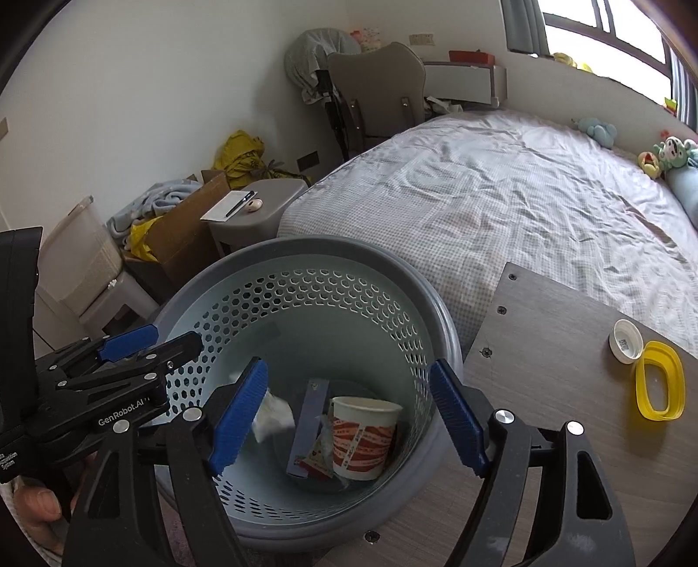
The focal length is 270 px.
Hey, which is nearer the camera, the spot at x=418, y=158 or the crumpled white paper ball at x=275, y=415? The crumpled white paper ball at x=275, y=415
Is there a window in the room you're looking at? Yes, there is a window at the upper right.
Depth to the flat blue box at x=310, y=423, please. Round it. 0.33 metres
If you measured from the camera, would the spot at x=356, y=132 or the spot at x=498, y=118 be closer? The spot at x=498, y=118
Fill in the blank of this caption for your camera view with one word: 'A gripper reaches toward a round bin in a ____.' Bedroom
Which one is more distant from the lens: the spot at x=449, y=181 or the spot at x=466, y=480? The spot at x=449, y=181
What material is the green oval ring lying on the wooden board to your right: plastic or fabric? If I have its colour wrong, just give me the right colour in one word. Yellow
